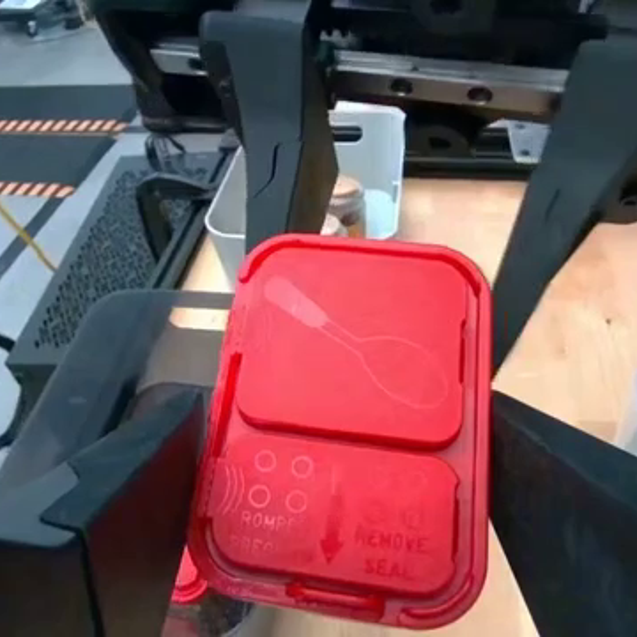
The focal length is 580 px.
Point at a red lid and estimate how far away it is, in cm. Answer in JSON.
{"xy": [338, 515], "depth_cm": 8.9}
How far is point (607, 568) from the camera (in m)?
0.068
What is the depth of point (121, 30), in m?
0.158
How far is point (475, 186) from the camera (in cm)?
56.7
